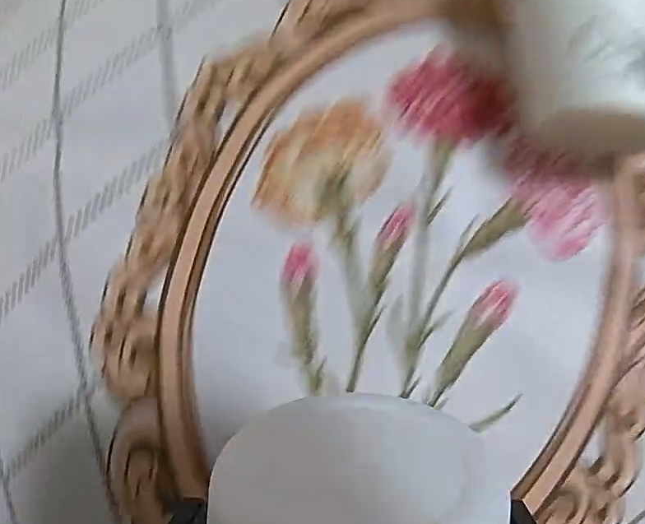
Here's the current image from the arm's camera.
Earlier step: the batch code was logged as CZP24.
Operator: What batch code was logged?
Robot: The logged batch code was CZP24.
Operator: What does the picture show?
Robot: A wrist-camera view shows an ornate oval frame around a floral design on a white cloth with grey lines, with white rounded objects at the top right and bottom.
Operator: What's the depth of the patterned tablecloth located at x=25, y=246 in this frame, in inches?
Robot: 7.7 inches
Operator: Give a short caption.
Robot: Floral oval with ornate border
